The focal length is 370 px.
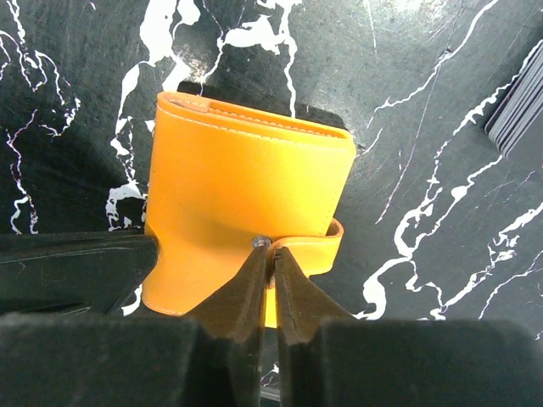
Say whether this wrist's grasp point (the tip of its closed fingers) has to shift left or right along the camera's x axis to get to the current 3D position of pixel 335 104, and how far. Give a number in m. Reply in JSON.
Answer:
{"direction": "right", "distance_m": 0.025}

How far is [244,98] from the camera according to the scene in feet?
0.459

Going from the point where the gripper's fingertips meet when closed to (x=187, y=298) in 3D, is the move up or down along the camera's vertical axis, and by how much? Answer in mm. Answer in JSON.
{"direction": "down", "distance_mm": 22}

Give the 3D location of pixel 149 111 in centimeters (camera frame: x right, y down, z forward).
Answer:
(-4.7, -3.5, 14.1)

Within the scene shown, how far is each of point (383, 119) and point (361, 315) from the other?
0.117 m

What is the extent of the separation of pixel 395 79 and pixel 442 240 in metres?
0.088

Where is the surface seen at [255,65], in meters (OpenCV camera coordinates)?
(-0.006, -0.050, 0.134)

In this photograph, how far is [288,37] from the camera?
0.423ft

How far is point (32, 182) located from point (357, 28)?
5.68 inches

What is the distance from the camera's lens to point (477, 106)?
14.5 cm

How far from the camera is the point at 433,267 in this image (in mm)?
192

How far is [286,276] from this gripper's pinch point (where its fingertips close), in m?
0.041

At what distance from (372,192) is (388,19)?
71 millimetres

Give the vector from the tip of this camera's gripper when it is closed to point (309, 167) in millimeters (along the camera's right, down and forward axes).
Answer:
(15, -34, -12)

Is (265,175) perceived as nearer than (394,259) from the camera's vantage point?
Yes

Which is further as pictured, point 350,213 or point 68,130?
point 350,213

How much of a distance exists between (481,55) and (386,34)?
3.8cm

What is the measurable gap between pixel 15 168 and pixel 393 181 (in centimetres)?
16.0

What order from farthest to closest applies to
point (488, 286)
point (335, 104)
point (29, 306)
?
point (488, 286)
point (335, 104)
point (29, 306)

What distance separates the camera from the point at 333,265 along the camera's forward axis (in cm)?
18.9

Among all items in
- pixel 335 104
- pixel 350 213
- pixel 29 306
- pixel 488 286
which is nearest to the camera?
pixel 29 306

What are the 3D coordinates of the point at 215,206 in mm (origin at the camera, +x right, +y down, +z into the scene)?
(-21, 1, 142)

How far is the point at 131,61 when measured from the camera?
131 millimetres

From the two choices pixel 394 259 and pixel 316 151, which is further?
pixel 394 259

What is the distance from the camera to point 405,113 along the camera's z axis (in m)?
0.146

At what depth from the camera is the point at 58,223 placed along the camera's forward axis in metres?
0.168

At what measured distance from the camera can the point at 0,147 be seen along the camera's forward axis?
0.482 ft
